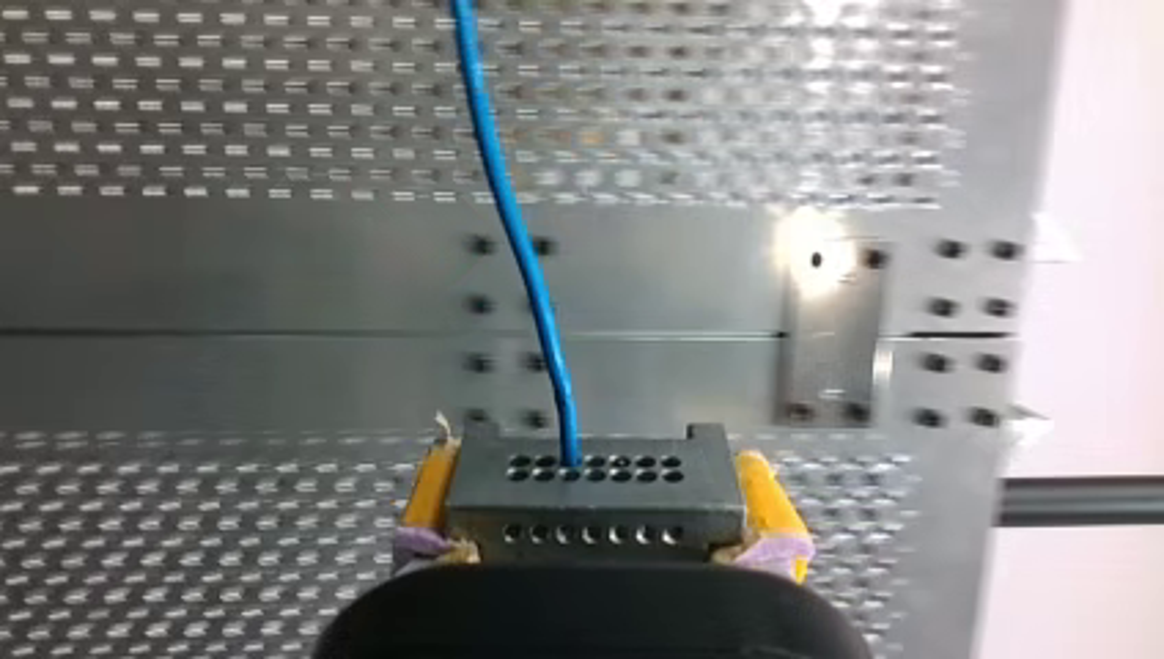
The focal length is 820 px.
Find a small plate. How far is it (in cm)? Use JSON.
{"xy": [830, 336], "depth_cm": 43.5}
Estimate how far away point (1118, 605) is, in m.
0.514
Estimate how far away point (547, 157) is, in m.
0.412
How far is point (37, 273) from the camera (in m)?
0.407
